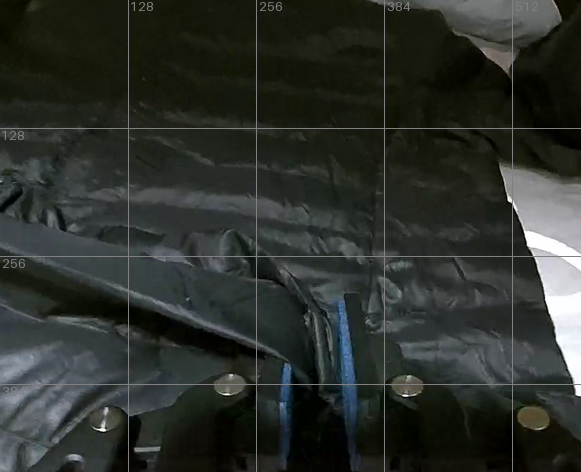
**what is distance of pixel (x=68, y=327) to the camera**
15.2 centimetres

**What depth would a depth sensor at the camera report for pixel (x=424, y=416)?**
7.0 centimetres

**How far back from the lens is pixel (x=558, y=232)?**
23.2 centimetres

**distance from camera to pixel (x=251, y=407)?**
8.1 centimetres

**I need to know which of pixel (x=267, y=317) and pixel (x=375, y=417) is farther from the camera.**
pixel (x=267, y=317)

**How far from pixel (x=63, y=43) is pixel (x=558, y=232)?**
44.1 centimetres

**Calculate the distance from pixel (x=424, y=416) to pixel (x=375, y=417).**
1.0 centimetres

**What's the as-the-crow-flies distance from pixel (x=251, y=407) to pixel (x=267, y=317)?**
7.8 centimetres

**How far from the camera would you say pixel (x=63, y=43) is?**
31.5 centimetres

